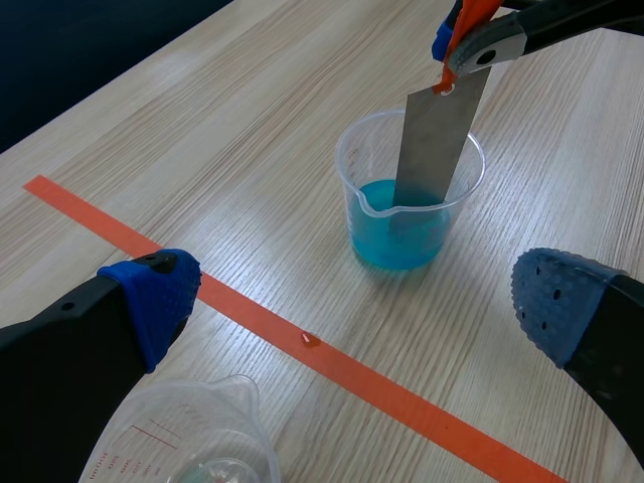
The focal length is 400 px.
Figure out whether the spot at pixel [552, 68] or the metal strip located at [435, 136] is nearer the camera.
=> The metal strip located at [435, 136]
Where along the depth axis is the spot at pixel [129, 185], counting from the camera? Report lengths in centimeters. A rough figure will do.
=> 37 cm
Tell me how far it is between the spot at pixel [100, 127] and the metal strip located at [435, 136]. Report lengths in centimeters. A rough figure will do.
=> 37 cm
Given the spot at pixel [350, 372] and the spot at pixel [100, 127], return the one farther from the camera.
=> The spot at pixel [100, 127]
